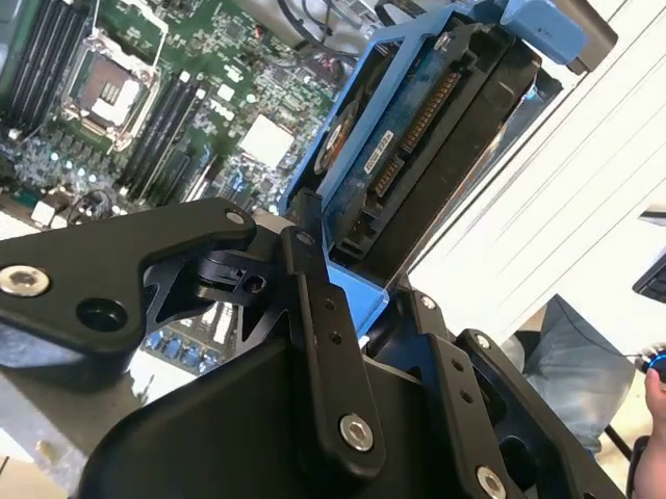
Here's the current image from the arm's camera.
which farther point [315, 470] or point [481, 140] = point [481, 140]
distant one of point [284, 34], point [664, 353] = point [664, 353]
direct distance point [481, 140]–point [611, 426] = 1257 mm
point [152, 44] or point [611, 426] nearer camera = point [152, 44]
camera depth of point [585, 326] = 889 mm
